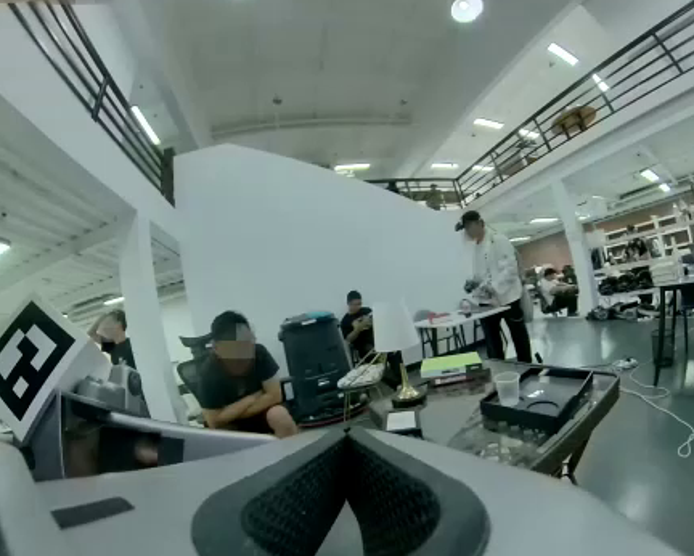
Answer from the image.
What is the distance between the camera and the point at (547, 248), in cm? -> ~433.2 centimetres.
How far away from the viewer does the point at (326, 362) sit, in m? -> ~2.092 metres.
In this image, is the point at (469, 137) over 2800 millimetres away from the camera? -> Yes.
